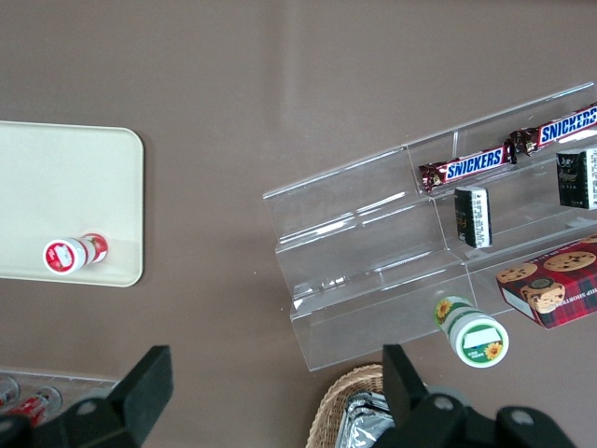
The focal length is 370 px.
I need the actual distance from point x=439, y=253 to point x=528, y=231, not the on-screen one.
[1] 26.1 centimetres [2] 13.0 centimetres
2

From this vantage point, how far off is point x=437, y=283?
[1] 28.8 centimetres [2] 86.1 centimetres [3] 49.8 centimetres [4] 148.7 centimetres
3

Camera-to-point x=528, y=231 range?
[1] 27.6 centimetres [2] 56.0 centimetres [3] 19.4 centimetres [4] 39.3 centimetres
2

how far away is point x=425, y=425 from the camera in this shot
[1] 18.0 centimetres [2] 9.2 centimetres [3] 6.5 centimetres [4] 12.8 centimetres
2

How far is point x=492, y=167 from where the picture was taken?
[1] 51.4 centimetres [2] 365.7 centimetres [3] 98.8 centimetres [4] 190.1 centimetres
1

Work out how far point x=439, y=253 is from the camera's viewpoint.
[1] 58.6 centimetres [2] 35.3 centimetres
1

